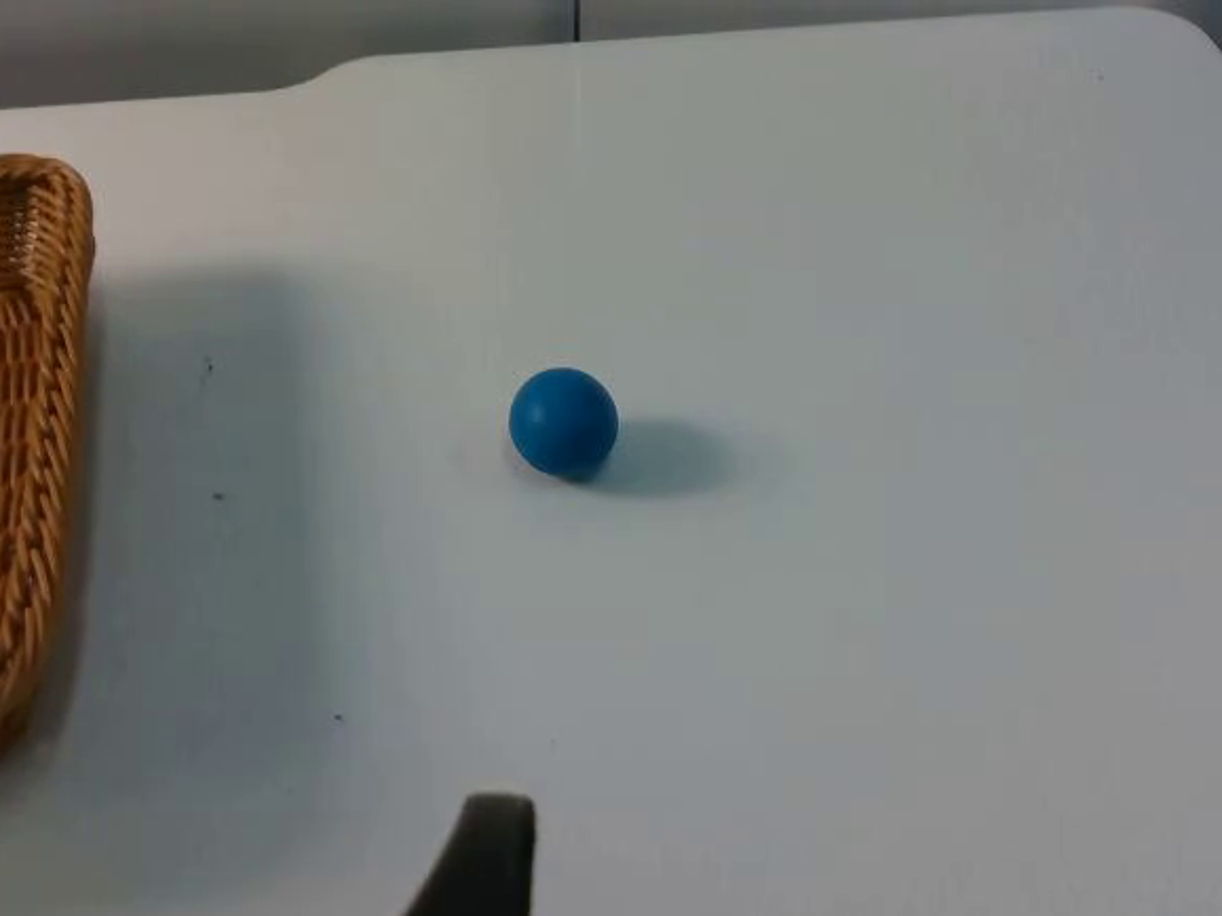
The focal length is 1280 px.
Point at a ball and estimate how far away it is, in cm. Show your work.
Position in the image: (564, 418)
Edges: (513, 397), (613, 447)
Apparent size = sqrt((613 - 513)**2 + (447 - 397)**2) = 112 px
Real size ~ 4.4 cm
Distance = focal length * real size / apparent size = 1280 * 4.4 / 112 = 50.3 cm
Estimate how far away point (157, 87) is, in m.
0.780
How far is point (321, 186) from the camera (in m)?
0.661
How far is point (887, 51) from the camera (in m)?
0.725
